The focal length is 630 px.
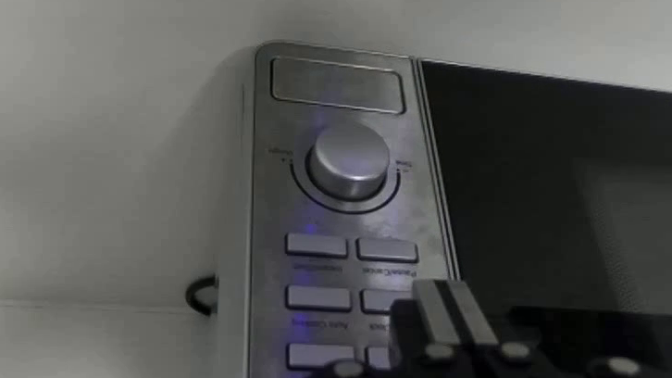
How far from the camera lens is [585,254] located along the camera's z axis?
25.8 centimetres

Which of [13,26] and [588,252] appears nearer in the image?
[588,252]

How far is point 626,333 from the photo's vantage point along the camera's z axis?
240 millimetres

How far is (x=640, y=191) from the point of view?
0.289 metres

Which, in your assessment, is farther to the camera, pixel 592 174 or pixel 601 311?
pixel 592 174

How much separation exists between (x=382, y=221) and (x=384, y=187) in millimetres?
17

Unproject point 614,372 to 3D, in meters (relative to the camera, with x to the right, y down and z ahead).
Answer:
(0.052, 0.035, 0.118)

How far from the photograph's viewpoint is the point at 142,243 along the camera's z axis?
43.4 centimetres

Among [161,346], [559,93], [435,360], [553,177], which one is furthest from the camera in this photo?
[161,346]

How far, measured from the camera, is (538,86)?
0.319 m

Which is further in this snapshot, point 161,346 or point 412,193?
point 161,346

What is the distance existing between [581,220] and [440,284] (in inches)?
5.16

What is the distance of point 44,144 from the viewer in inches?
13.90

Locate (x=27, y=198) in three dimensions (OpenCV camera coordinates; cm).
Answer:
(-19.3, 0.6, 39.1)

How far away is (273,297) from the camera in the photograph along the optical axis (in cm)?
21.5

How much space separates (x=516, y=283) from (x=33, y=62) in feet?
0.807

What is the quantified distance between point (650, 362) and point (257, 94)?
0.612 feet

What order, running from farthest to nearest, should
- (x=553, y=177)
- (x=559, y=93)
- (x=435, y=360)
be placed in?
1. (x=559, y=93)
2. (x=553, y=177)
3. (x=435, y=360)

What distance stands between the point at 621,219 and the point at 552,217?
0.034m

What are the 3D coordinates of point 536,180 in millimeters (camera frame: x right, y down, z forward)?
(86, -3, 278)

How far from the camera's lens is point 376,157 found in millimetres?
248

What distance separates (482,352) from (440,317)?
1.7 centimetres

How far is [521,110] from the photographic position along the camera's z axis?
0.998 ft
